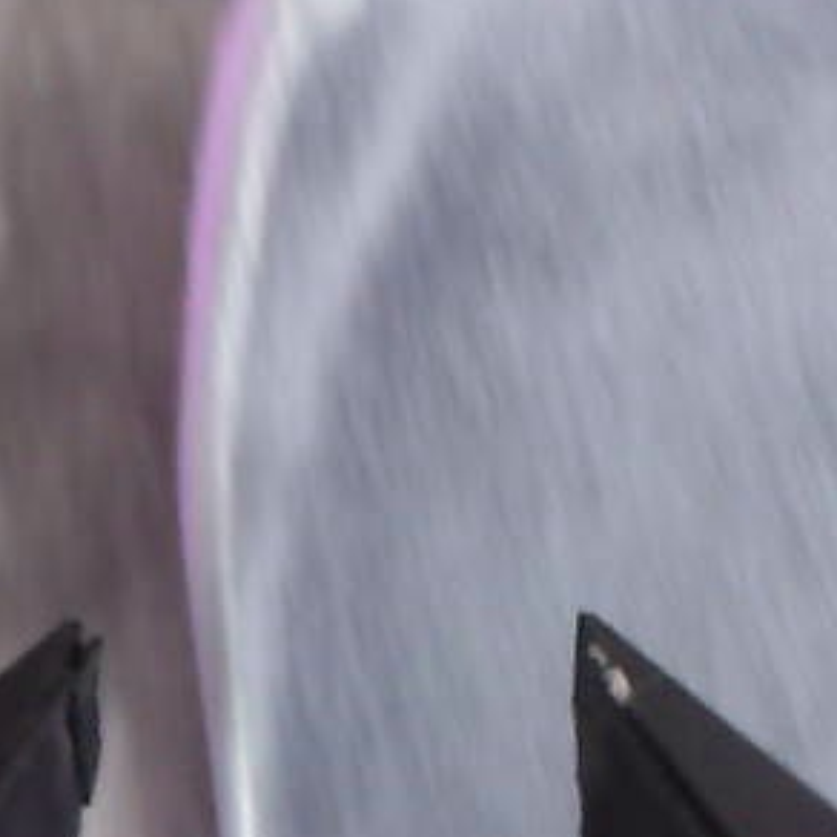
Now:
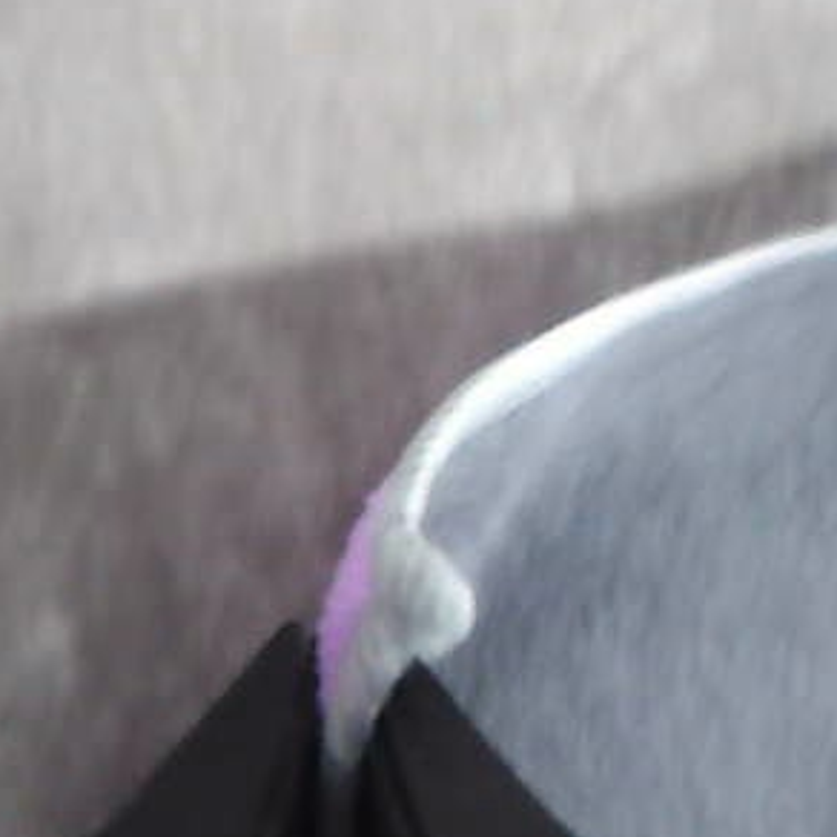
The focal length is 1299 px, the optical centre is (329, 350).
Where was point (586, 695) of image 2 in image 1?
[483, 326]
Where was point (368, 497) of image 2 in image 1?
moved
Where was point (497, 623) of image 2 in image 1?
[401, 253]
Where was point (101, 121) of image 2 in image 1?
out of view
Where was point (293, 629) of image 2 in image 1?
on the gripper
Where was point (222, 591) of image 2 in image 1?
[144, 186]
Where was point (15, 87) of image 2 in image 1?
out of view
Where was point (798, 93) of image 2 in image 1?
out of view
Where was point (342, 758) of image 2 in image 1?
on the gripper
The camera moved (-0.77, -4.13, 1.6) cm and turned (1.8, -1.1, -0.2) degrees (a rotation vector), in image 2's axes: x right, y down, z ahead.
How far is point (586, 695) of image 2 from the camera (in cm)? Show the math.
Same point in image 1: (483, 326)
Lens distortion: small
Corrected for the turn = (483, 326) rotated by (-1.8, 1.1, 0.2) degrees = (508, 367)
Parallax in y = 367 - 695 = -328 px
Pixels from centre = 367 - 350 = 17 px
Depth = (focal length * move down - pixels from centre * move ahead) / parallax = (1299 * (-4.13) - 17 * 1.6) / (-328) = (-5364.87 - 27.2) / (-328) = -5392.07 / (-328) = 16.4 cm
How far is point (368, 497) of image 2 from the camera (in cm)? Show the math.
Same point in image 1: it moved, so can't triangulate
Estimated depth: about 15.4 cm
